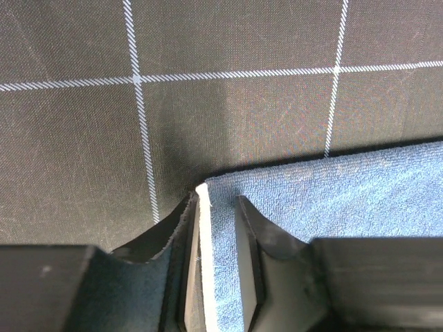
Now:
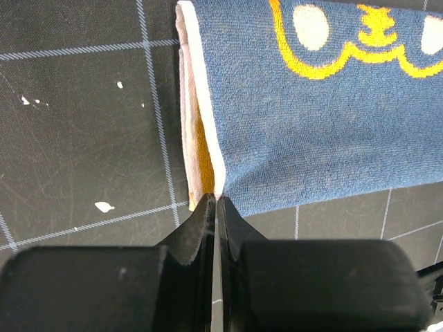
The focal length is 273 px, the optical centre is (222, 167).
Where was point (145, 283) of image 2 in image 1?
on the gripper
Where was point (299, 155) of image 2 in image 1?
out of view
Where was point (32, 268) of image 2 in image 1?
on the gripper
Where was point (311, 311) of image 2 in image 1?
on the gripper
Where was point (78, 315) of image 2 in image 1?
on the gripper
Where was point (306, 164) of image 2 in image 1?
out of view
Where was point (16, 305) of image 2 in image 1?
on the gripper
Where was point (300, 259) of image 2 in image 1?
on the gripper
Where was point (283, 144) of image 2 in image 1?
out of view
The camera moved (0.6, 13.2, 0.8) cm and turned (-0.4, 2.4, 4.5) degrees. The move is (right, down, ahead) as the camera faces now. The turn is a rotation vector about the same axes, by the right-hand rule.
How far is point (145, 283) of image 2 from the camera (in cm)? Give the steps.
Match in image 1: it moves with the camera, so can't triangulate
Depth ≈ 3.1 cm
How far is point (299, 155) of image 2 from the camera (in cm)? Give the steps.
Match in image 1: out of view, so can't triangulate
Depth ≈ 17.3 cm
